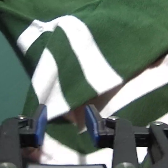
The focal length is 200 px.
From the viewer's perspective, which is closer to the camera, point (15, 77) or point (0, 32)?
point (15, 77)

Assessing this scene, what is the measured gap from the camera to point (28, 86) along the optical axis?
0.793 ft

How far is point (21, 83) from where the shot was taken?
0.803 ft

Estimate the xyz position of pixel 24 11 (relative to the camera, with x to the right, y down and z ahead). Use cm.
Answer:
(-9.3, -11.3, 29.4)

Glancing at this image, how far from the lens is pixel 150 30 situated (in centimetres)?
22.3

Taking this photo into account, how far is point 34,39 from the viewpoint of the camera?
249 mm

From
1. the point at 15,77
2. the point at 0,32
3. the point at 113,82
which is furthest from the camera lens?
the point at 0,32

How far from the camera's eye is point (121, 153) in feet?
0.25

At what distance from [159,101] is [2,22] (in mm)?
258

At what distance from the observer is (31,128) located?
10.1 cm

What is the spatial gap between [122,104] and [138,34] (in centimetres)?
8.1

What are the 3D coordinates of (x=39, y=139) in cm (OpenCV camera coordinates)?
(-2.3, 2.9, 10.0)

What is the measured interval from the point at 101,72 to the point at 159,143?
5.24 inches

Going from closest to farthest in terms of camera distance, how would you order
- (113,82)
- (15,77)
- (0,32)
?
(113,82), (15,77), (0,32)

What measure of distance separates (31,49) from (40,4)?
0.10m

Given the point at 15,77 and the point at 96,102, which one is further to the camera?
the point at 15,77

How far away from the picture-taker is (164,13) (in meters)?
0.23

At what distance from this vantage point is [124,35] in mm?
217

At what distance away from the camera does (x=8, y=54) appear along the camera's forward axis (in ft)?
0.88

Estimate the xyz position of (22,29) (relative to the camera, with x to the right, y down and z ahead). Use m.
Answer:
(-0.087, -0.076, 0.270)

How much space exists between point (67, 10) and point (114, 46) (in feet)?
0.37

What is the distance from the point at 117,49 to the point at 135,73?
0.03 metres
